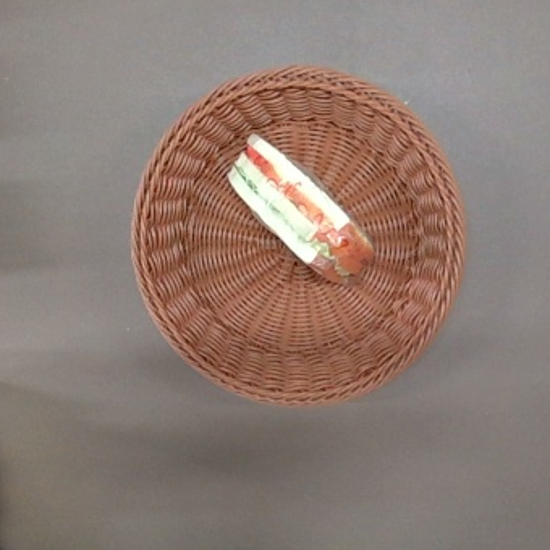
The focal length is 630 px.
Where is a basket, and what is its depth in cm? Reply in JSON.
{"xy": [285, 337], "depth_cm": 61.4}
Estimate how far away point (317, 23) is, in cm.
55.5
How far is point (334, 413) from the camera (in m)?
0.647
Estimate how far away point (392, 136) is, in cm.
53.9
